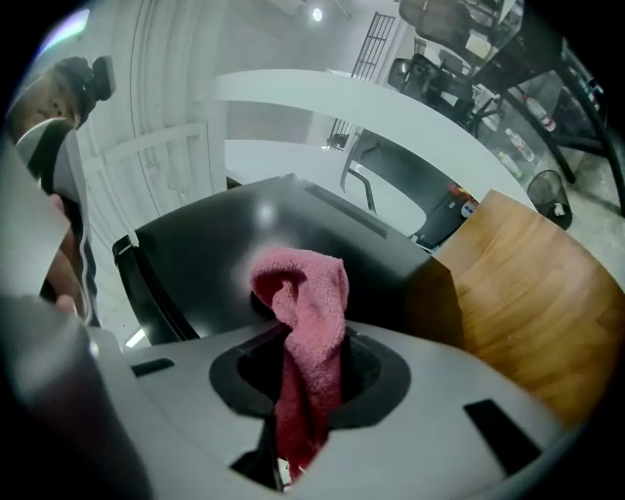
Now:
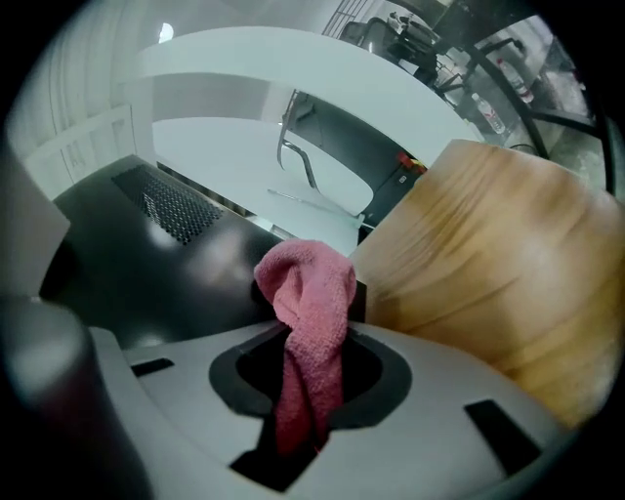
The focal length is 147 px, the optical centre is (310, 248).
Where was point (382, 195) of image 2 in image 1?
[433, 219]
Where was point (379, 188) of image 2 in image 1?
[431, 213]
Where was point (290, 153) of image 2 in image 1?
[354, 180]
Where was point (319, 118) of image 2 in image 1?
[382, 152]
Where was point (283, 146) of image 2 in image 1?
[348, 174]
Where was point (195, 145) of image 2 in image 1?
[262, 165]
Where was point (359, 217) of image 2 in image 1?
[412, 237]
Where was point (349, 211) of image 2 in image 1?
[402, 232]
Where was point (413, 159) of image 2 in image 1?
[460, 188]
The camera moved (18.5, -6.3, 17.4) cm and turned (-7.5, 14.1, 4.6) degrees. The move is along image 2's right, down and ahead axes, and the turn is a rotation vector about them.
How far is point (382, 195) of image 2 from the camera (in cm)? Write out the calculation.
Same point in image 1: (433, 219)
Lens distortion: too large to triangulate
Depth ≈ 96.3 cm
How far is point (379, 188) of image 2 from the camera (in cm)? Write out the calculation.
Same point in image 1: (431, 213)
Lens distortion: too large to triangulate
Depth ≈ 93.8 cm
